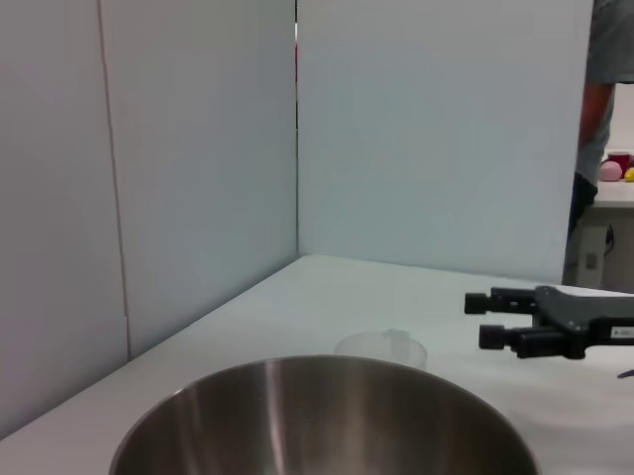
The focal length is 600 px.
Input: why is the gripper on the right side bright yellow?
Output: it isn't yellow, the gripper on the right is black.
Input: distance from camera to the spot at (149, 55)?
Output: 603 millimeters
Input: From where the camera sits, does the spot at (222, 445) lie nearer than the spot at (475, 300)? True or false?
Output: true
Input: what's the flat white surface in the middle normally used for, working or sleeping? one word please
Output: working
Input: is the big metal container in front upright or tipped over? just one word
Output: upright
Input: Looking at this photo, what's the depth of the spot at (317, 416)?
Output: 408 millimeters
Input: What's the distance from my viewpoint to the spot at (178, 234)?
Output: 676 millimeters
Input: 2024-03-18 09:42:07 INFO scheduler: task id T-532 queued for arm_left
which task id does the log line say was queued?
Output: task T-532
